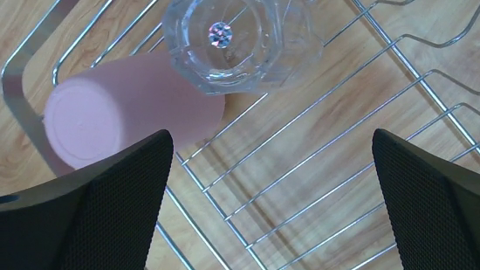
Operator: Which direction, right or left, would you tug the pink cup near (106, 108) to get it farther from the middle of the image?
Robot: left
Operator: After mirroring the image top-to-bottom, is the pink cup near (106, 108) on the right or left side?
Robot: left
